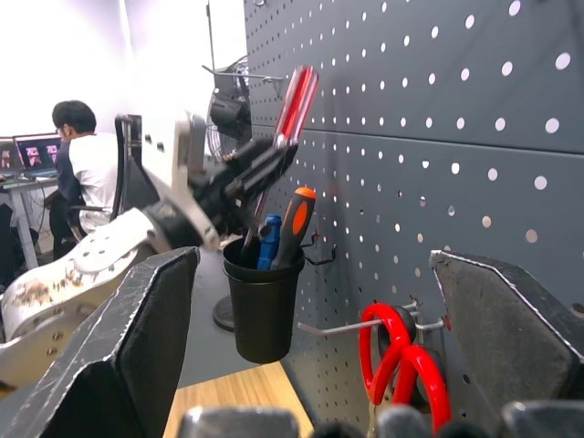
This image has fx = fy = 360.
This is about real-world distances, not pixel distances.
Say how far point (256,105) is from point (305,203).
Around 26.6 cm.
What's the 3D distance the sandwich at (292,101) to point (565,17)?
I don't see a sandwich.
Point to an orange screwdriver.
(298,219)
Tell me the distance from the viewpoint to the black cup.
Around 35.9 cm.
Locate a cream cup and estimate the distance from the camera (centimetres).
This photo doesn't show any cream cup.
